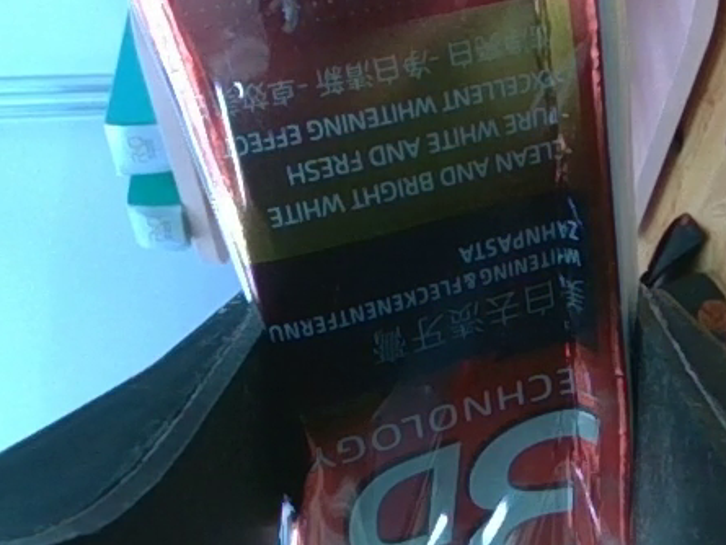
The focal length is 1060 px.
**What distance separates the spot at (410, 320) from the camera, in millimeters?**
Close to 124 millimeters.

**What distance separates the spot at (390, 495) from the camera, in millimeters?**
Close to 133 millimeters.

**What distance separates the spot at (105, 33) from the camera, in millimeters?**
Close to 1007 millimeters.

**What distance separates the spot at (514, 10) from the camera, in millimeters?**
Close to 110 millimeters.

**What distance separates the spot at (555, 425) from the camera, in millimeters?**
Close to 131 millimeters.

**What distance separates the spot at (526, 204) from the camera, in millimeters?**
Close to 120 millimeters.

